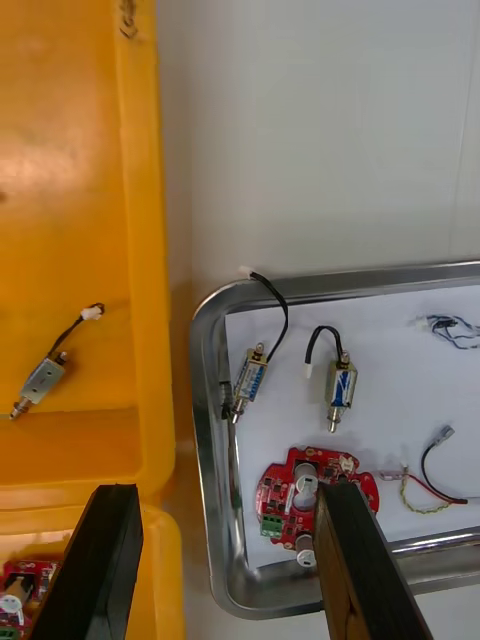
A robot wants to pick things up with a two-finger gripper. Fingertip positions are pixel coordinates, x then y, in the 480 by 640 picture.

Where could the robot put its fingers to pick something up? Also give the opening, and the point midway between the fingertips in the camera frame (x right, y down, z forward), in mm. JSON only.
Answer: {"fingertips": [[310, 384], [362, 387]], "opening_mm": 38, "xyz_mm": [74, 53, 274]}

